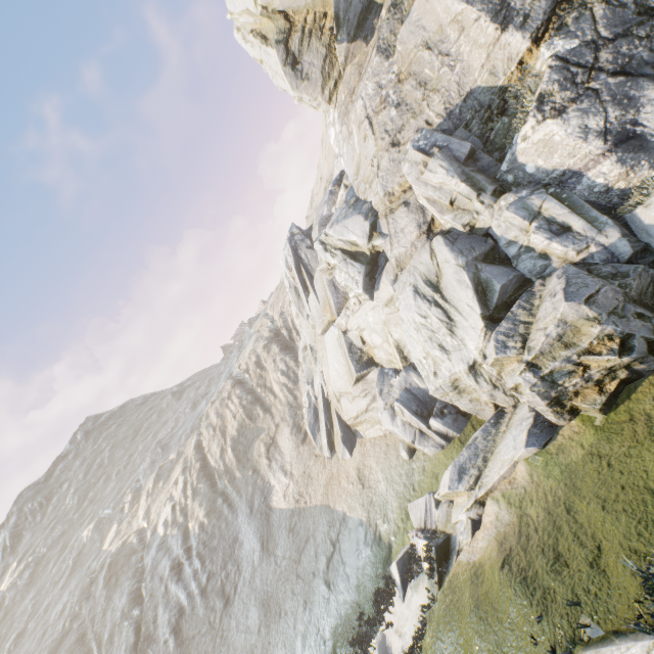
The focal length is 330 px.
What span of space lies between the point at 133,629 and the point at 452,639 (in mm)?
31170

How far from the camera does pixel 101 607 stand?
107ft

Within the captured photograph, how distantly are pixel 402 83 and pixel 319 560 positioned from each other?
23.6 meters

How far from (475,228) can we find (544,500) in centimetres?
857

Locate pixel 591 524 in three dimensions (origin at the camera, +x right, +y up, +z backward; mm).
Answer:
(5147, -3853, -6371)

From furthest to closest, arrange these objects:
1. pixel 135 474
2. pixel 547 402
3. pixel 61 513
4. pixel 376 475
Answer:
pixel 61 513
pixel 135 474
pixel 376 475
pixel 547 402

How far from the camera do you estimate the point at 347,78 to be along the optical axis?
17609mm

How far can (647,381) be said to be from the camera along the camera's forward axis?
23.4 feet

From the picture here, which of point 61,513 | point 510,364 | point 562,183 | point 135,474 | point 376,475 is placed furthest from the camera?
point 61,513

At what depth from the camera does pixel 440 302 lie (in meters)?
12.2

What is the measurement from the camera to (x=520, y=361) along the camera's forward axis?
8344 mm

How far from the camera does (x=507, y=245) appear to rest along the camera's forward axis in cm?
1054

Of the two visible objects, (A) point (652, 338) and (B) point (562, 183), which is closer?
(A) point (652, 338)

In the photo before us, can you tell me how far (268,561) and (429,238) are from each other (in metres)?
22.2

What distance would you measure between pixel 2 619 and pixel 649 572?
3389 inches

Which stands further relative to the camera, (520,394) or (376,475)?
(376,475)

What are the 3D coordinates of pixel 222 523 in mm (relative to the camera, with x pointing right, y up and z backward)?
(-8879, -16675, -27719)

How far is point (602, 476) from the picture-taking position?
22.2 ft

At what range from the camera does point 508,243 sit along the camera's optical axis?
10.5m

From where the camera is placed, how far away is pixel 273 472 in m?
27.0

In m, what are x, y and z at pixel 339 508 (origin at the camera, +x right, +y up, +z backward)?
(0.72, -10.26, -18.50)

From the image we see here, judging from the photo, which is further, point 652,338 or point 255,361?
point 255,361

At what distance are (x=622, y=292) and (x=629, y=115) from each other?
461 centimetres
